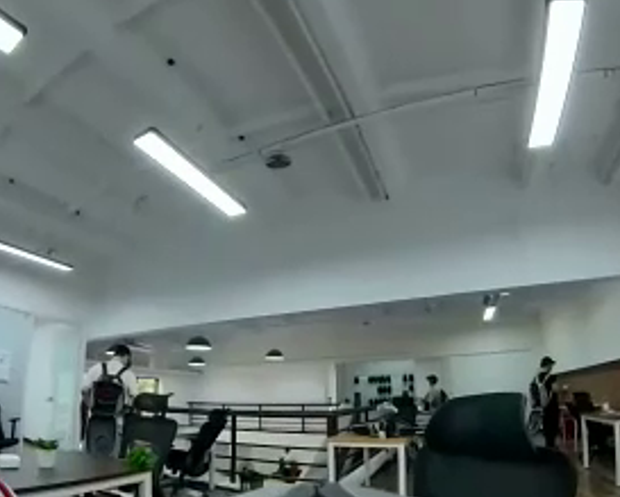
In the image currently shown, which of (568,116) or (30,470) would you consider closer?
(30,470)

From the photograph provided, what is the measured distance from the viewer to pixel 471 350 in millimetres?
4795

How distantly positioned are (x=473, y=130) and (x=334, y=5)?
5.979ft

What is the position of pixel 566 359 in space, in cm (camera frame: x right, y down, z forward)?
(380.3, 149.9, 415.3)

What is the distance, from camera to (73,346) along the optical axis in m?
5.396

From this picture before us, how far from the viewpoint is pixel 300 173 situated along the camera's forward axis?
4.062 m

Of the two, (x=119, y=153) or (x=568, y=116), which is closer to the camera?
(x=568, y=116)

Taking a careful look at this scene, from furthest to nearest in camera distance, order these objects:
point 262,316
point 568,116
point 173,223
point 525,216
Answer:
point 173,223
point 262,316
point 525,216
point 568,116

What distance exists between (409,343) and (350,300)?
198.0 centimetres

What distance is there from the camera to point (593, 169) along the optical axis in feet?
10.732

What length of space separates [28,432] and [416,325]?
23.114 ft

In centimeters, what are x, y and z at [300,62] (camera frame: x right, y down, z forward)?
(-7.2, -143.3, 256.2)

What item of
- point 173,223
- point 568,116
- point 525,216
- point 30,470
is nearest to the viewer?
point 30,470

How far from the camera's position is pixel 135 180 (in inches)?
162.52

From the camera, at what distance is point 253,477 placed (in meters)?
3.281

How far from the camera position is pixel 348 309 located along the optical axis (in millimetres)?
3914

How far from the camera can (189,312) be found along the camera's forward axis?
4.762 m

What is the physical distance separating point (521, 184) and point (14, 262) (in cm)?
723.1

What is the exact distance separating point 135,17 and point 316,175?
2440 millimetres

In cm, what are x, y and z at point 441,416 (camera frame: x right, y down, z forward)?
(39.7, 49.2, 90.1)

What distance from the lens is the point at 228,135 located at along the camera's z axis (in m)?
3.492

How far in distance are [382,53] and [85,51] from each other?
2.384 meters

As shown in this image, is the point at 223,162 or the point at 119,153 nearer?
the point at 223,162
